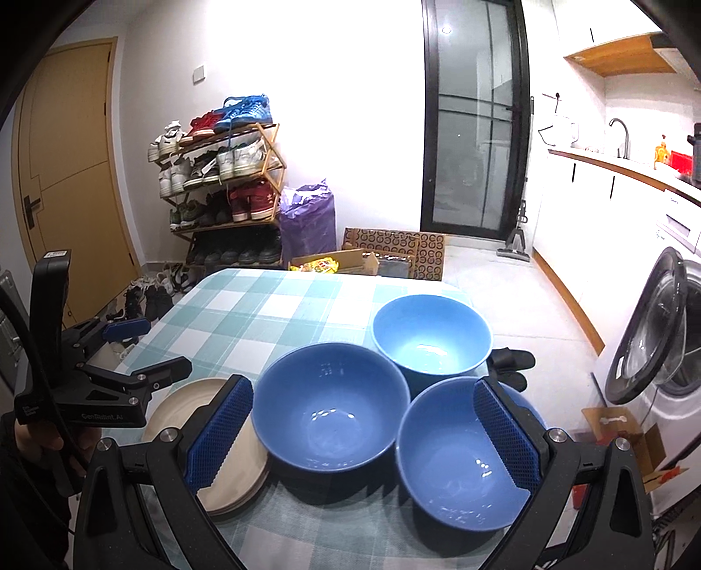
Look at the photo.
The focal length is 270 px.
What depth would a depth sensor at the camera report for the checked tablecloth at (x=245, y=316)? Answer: About 51.9 cm from the camera.
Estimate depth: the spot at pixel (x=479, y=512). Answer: 18.9 cm from the camera.
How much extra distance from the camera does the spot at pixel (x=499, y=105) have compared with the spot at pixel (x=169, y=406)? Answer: Something like 97.9 cm.
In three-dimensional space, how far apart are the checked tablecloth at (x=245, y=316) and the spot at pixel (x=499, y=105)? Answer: I get 194.8 cm.
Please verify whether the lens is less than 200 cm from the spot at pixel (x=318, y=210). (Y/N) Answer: Y
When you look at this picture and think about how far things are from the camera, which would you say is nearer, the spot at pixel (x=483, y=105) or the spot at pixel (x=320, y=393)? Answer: Pretty sure it's the spot at pixel (x=320, y=393).
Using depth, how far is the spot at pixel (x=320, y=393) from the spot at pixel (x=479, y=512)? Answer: approx 24.4 cm
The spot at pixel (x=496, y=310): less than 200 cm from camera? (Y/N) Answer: Y
